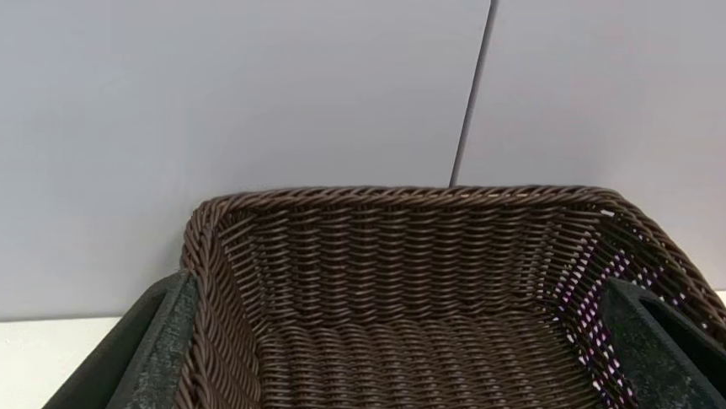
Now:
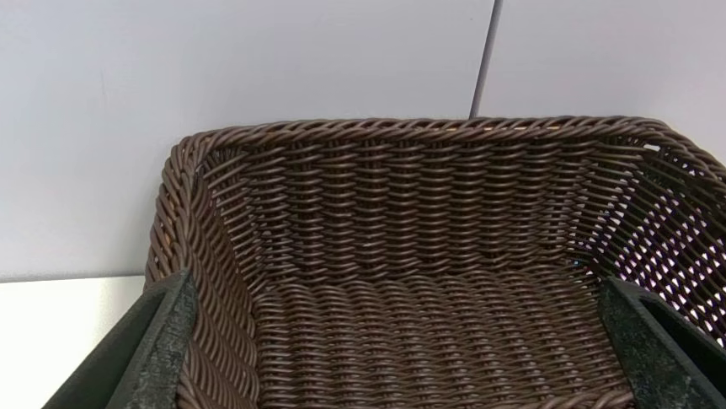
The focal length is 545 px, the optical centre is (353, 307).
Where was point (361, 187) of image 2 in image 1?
[354, 244]
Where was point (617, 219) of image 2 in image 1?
[579, 273]
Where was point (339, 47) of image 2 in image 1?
[338, 129]
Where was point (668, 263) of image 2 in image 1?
hidden
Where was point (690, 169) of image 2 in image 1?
[638, 234]
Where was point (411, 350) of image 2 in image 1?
[396, 388]
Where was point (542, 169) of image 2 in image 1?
[513, 230]
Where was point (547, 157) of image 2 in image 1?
[516, 220]
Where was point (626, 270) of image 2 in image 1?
[586, 318]
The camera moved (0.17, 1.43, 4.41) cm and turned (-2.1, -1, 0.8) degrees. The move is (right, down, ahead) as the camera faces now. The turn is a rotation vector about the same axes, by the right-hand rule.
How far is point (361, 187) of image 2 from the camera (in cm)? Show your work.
Same point in image 1: (354, 244)
Lens distortion: small
Corrected for the turn = (354, 244) rotated by (2.1, 1, -0.8) degrees = (363, 224)
Parallax in y = 224 - 187 = 37 px
Pixels from centre = 224 - 307 = -83 px
Depth = (focal length × move down - pixels from centre × move ahead) / parallax = (545 × 1.43 - (-83) × 4.41) / 37 = (779.35 - (-366.03)) / 37 = 1145.38 / 37 = 31.0 cm
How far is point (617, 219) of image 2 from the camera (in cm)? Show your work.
Same point in image 1: (579, 273)
Lens distortion: small
Corrected for the turn = (579, 273) rotated by (2.1, 1, -0.8) degrees = (590, 249)
Parallax in y = 249 - 219 = 30 px
Pixels from centre = 249 - 307 = -58 px
Depth = (focal length × move down - pixels from centre × move ahead) / parallax = (545 × 1.43 - (-58) × 4.41) / 30 = (779.35 - (-255.78)) / 30 = 1035.13 / 30 = 34.5 cm
